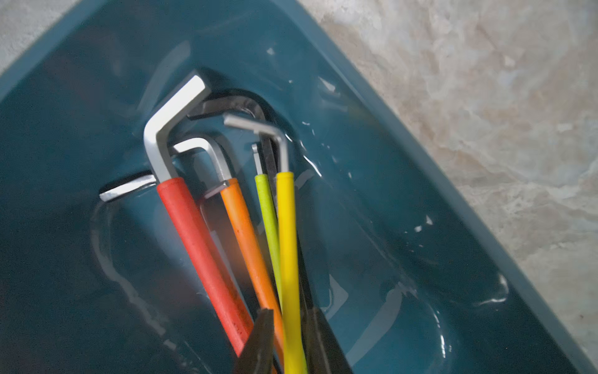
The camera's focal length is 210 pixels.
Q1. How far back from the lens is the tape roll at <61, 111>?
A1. This image doesn't seem to have a tape roll in it.

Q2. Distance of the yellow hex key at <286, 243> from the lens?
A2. about 0.102 meters

